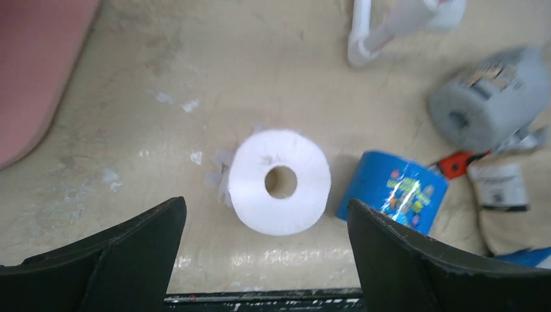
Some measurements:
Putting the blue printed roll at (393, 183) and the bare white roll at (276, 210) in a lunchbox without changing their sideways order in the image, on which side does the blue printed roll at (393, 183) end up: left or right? Right
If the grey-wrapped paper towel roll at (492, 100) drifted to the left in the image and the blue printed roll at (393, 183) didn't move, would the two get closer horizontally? Yes
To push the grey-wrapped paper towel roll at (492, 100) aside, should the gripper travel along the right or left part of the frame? Right
